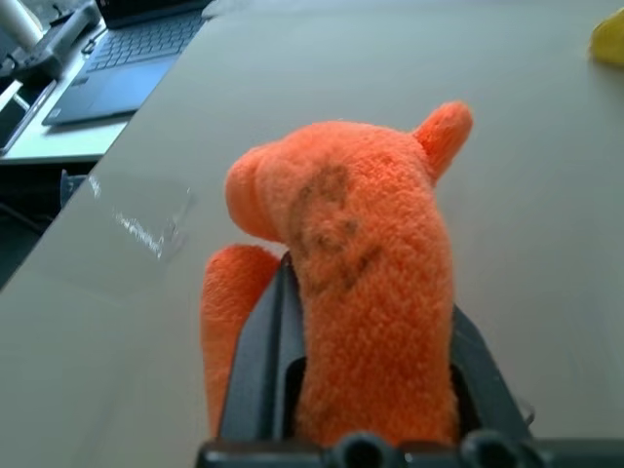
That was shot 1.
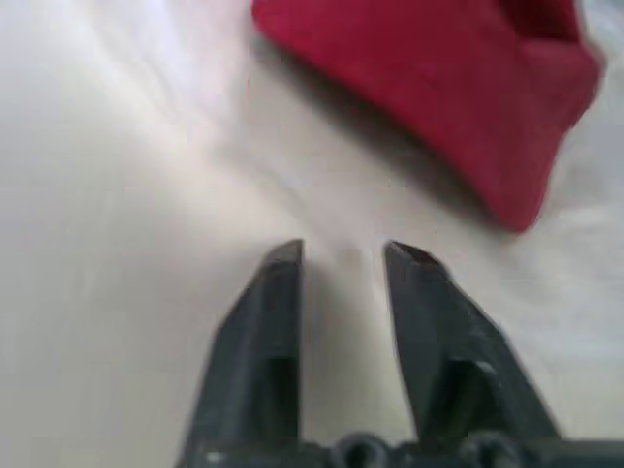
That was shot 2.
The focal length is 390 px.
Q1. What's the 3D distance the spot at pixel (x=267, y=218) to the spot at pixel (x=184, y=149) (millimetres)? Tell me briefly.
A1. About 35 mm apart.

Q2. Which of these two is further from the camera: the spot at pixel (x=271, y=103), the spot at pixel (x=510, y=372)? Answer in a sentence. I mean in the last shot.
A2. It would be the spot at pixel (x=271, y=103).

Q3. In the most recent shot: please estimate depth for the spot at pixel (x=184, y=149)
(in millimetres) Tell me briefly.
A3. Estimated at 122 mm.

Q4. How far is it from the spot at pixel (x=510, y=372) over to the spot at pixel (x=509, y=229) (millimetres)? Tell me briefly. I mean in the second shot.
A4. Just about 104 mm.

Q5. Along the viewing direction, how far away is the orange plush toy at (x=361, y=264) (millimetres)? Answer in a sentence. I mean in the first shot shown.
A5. It's 60 mm away.

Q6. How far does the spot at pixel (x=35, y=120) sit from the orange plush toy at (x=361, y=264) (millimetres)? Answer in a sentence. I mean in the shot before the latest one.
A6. My estimate is 574 mm.

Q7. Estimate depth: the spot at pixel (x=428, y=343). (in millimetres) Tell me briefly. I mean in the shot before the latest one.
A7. 57 mm, roughly.

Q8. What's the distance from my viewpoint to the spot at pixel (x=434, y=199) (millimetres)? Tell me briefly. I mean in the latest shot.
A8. Roughly 149 mm.

